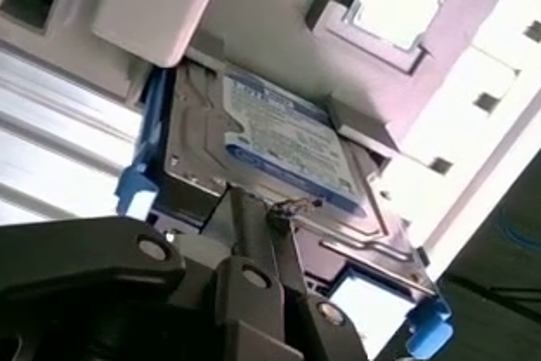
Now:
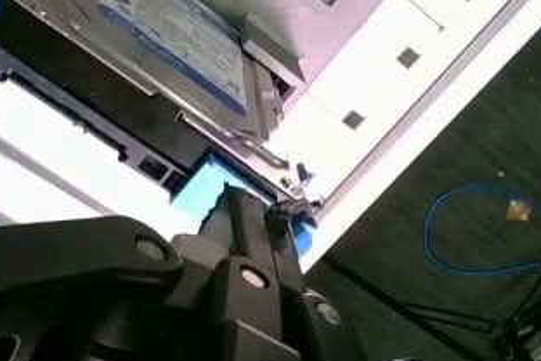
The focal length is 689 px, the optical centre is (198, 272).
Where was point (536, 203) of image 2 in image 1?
out of view
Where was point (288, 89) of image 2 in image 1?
[384, 161]
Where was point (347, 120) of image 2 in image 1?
[434, 166]
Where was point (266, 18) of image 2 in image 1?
[350, 93]
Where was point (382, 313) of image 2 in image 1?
[469, 299]
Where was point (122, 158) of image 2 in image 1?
hidden
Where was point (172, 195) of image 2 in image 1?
hidden
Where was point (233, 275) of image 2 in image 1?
on the gripper
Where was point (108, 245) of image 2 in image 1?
on the gripper
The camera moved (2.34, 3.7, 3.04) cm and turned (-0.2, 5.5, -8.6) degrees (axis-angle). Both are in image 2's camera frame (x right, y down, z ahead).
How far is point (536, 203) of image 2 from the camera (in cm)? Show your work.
Match in image 1: out of view, so can't triangulate
Estimated depth ≈ 124.9 cm
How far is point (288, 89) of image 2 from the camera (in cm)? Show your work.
Match in image 1: (384, 161)
Lens distortion: small
Corrected for the turn = (384, 161) rotated by (0.2, -5.5, 8.6) degrees = (329, 185)
Parallax in y = 185 − 89 = 96 px
Pixels from centre = 185 − 272 = -87 px
Depth = (focal length × move down − pixels from centre × move ahead) ÷ parallax = (689 × 3.7 − (-87) × 3.04) ÷ 96 = (2549.3 − (-264.48)) ÷ 96 = 2813.78 ÷ 96 = 29.3 cm
